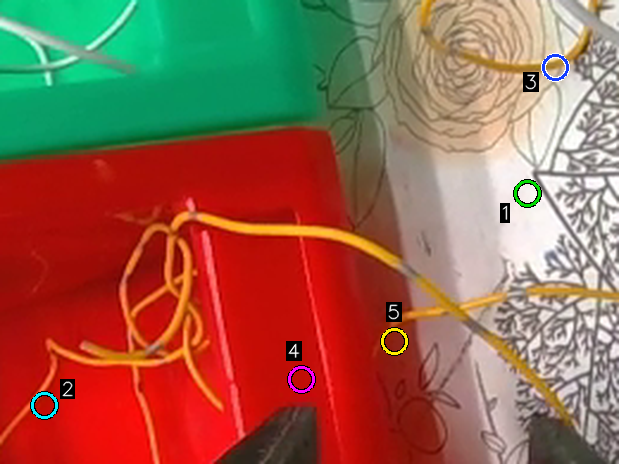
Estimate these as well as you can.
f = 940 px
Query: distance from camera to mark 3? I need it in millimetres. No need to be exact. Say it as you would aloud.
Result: One hundred seventy-four millimetres.
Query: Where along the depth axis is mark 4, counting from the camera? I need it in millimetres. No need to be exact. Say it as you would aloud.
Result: One hundred seventy millimetres.
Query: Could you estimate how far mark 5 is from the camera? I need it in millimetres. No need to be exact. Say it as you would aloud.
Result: Two hundred millimetres.
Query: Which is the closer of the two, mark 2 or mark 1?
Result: Mark 1.
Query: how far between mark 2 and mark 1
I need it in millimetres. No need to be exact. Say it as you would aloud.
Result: One hundred sixty-eight millimetres.
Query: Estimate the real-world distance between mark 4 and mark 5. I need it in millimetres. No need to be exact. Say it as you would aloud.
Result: Thirty-six millimetres.
